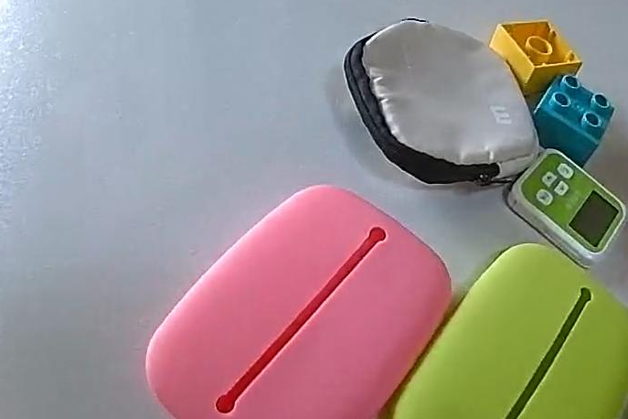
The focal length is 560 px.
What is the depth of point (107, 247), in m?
0.188
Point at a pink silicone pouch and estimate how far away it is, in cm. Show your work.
Position in the image: (311, 320)
Opposite edges: (219, 260), (382, 405)
Size in the image = √((382 − 219)² + (405 − 260)²) = 218 px
Physical size ≈ 6.8 cm
Depth = focal length × physical size / size in the image = 560 × 6.8 / 218 = 17.5 cm
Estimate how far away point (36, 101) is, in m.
0.212
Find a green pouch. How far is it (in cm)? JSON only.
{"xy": [534, 358], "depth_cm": 17.5}
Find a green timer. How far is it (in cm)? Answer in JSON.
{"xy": [555, 197], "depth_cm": 21.7}
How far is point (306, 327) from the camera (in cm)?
16.9
